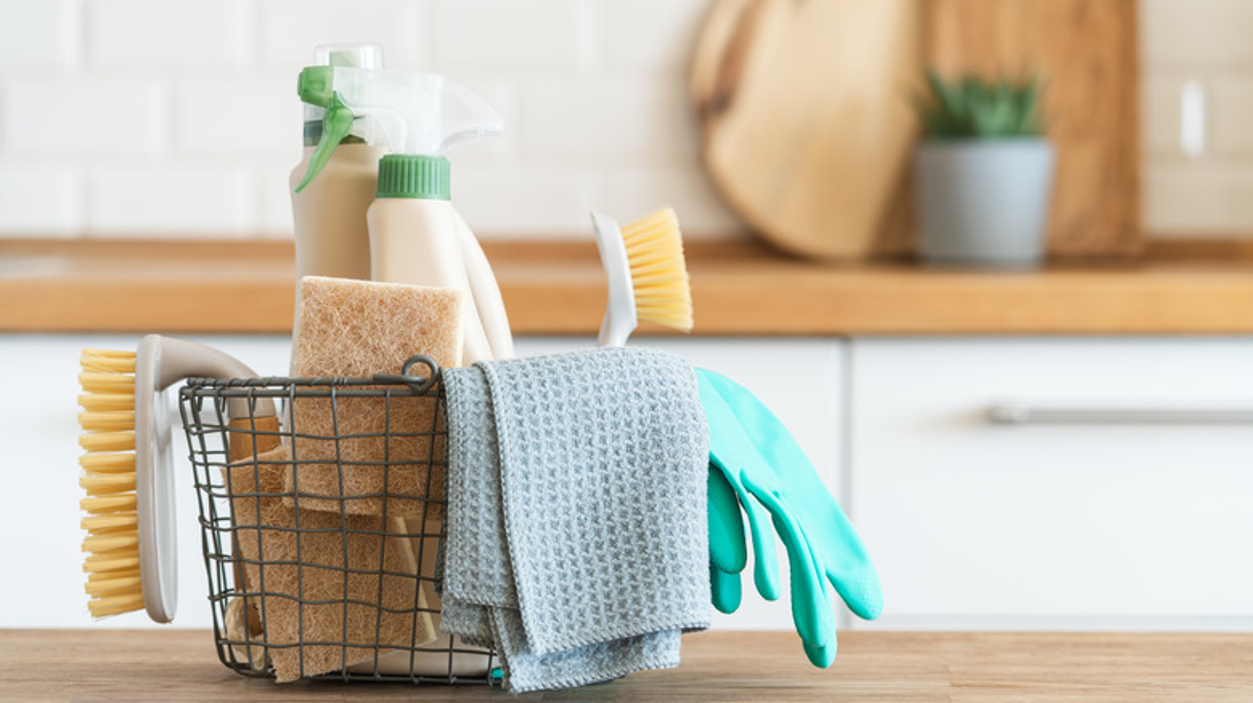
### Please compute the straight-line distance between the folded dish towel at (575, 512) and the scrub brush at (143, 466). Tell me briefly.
About 241 mm.

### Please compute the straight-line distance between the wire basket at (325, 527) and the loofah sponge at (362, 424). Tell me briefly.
About 66 mm.

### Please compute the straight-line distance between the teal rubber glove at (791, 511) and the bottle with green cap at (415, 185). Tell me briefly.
About 279 mm.

